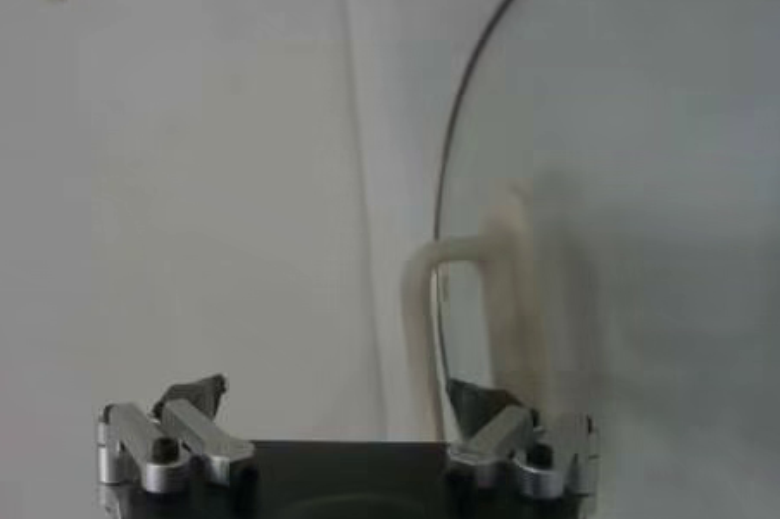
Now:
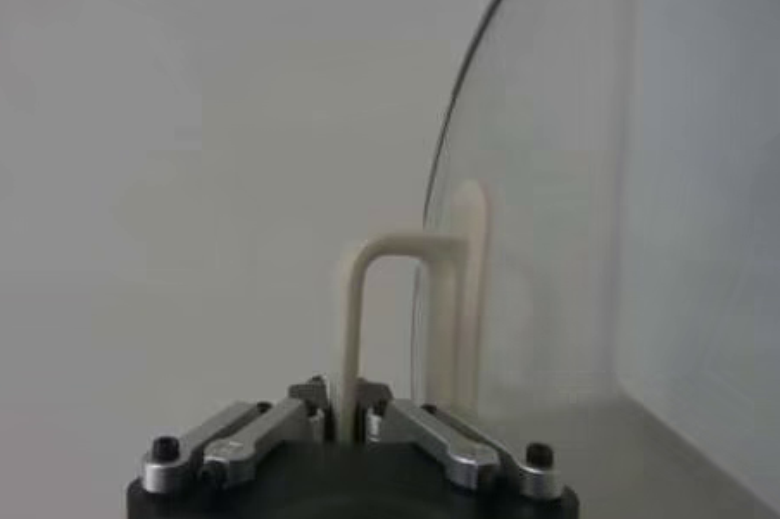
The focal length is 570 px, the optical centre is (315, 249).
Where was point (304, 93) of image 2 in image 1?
[13, 219]
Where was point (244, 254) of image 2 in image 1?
out of view
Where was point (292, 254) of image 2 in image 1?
[14, 392]
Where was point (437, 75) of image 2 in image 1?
[153, 191]
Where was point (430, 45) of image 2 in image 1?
[143, 163]
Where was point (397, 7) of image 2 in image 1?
[105, 127]
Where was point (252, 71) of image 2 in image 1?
out of view
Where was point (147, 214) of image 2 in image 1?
out of view
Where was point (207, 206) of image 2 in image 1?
out of view
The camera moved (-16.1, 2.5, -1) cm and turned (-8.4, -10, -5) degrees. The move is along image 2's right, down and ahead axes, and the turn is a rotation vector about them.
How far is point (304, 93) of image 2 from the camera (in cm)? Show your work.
Same point in image 1: (13, 219)
Lens distortion: small
Corrected for the turn = (13, 219) rotated by (8.4, 10, 5) degrees = (133, 118)
Disparity in x = 133 - 304 = -171 px
Pixels from centre = 133 - 315 = -182 px
Depth = (focal length · move right - pixels from centre · move ahead) / disparity = (570 · (-16.1) - (-182) · (-1)) / (-171) = (-9177 - 182) / (-171) = -9359 / (-171) = 54.7 cm
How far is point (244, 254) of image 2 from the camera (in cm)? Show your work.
Same point in image 1: out of view, so can't triangulate
Estimated depth ≈ 57.0 cm
